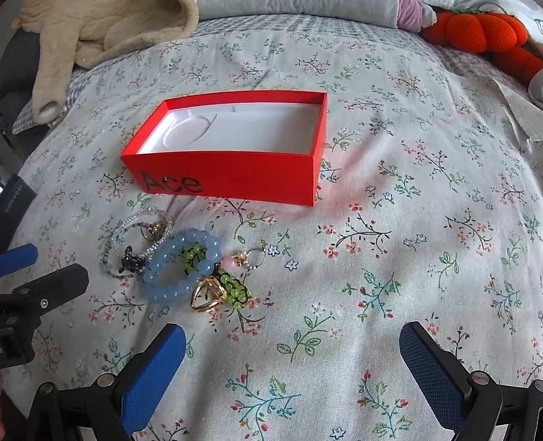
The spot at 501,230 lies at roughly 17.5 centimeters from the camera.
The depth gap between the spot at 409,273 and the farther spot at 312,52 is 20.3 centimeters.
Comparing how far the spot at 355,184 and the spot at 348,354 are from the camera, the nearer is the spot at 348,354.
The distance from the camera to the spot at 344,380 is 13.4 centimeters.
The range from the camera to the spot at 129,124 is 32.8 centimeters.
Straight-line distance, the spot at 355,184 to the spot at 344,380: 16.5 centimeters.
